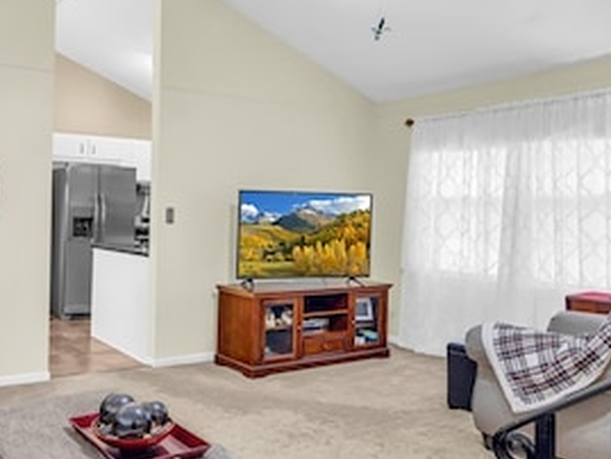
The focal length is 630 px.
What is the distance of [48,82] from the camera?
12.5 feet

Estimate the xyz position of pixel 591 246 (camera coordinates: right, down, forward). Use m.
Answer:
(1.79, 0.10, 4.61)

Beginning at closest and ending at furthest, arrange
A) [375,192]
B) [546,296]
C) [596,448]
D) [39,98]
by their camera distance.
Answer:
[596,448] < [39,98] < [546,296] < [375,192]

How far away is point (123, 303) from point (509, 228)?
2.93 m

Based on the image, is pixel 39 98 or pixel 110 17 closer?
pixel 39 98

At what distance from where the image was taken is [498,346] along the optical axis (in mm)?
2975

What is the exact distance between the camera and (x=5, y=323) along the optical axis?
3738 mm

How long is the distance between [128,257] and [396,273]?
94.4 inches

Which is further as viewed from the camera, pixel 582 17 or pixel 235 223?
pixel 235 223

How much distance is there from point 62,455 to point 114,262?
133 inches

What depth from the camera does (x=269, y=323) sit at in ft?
15.0

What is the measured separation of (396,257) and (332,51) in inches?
75.2

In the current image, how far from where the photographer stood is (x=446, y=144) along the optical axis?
532cm

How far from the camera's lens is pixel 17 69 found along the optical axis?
12.1ft

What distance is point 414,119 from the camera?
5560 millimetres

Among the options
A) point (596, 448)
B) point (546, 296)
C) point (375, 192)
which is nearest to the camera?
point (596, 448)

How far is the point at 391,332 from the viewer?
5.78 m

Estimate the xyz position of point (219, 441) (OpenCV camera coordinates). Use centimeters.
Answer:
(-45, 104, 311)

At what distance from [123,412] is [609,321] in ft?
6.50

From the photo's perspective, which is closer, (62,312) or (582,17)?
(582,17)

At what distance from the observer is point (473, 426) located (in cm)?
363

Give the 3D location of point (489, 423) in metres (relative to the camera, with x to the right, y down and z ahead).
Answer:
(0.82, 0.91, 3.27)

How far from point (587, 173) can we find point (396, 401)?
6.55 feet
